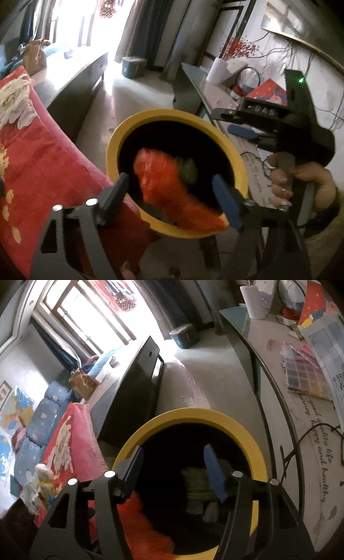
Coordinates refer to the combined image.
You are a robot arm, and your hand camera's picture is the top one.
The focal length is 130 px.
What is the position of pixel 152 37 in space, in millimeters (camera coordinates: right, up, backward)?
(-245, 1374, -1343)

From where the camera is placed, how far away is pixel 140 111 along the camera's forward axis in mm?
1097

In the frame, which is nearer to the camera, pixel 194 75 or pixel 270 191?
pixel 270 191

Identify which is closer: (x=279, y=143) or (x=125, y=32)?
(x=279, y=143)

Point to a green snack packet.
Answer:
(187, 170)

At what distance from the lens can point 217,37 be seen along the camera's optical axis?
1126mm

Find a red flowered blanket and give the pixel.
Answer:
[32, 154]

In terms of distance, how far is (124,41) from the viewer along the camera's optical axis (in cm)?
131.6

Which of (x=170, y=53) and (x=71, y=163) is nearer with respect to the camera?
(x=71, y=163)

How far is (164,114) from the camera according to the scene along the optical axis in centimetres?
29.1

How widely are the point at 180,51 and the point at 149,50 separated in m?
0.463

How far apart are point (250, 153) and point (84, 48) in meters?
1.638

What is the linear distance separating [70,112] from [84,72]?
0.863 feet

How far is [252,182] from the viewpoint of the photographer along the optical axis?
1.086 feet

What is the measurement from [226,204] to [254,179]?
0.350 meters

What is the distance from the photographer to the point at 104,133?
0.829m

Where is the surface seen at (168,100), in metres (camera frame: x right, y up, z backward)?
(-0.031, 0.419, -1.320)

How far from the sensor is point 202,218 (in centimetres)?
13.3

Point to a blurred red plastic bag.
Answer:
(163, 185)

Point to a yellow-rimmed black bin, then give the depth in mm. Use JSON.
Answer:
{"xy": [133, 123], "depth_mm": 242}

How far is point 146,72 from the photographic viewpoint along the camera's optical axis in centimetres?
170.5
